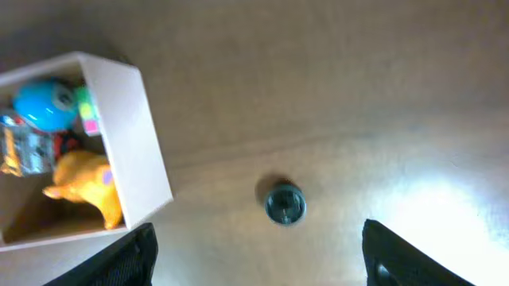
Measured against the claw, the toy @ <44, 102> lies left.
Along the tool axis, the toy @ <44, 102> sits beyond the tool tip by 19.9 centimeters.
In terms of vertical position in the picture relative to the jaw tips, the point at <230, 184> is further up.
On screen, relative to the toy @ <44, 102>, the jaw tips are lower.
